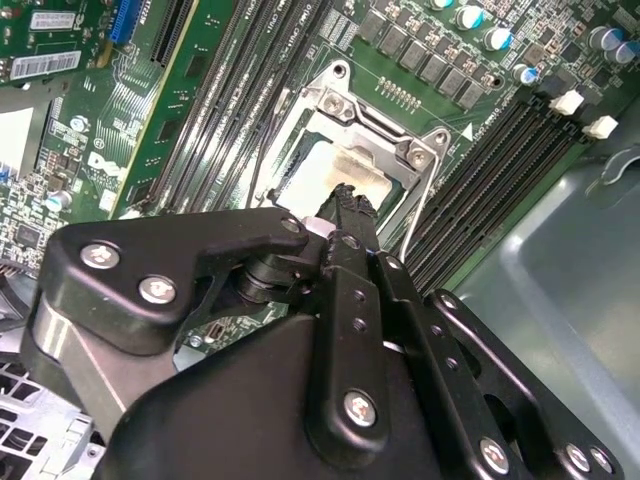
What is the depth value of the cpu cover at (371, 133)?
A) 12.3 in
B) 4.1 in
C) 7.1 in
C)
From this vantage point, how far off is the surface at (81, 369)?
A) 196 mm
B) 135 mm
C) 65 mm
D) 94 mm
C)
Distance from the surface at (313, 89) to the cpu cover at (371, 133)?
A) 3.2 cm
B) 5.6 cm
A)
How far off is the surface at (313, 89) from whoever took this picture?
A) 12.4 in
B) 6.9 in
B)
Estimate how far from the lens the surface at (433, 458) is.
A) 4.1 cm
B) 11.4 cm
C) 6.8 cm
C)
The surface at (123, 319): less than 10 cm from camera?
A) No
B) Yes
B)
